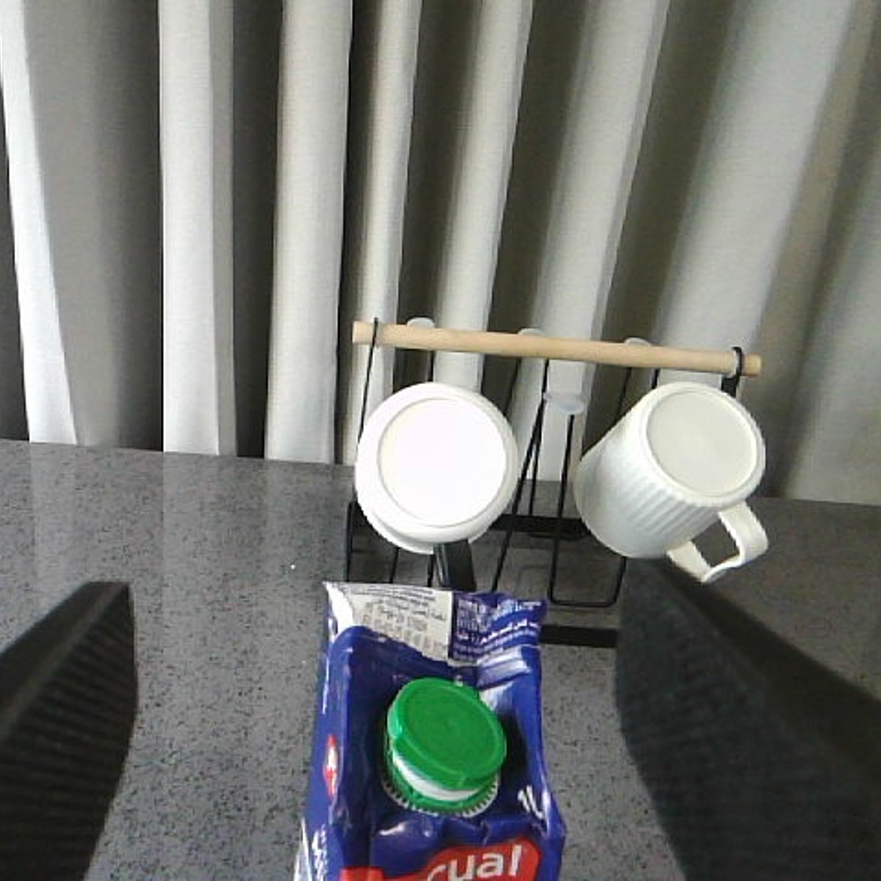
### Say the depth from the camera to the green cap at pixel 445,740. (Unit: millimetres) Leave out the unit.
220

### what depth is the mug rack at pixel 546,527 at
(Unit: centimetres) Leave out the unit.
66.2

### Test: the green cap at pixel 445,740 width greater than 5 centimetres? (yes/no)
No

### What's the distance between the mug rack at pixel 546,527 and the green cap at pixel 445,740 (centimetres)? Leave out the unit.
45.3

